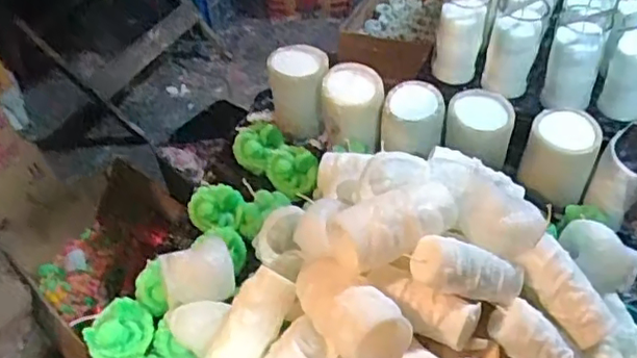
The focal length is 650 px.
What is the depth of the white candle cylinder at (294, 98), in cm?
93.3
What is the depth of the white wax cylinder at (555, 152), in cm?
81.7
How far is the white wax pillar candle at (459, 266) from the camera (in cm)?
61.4
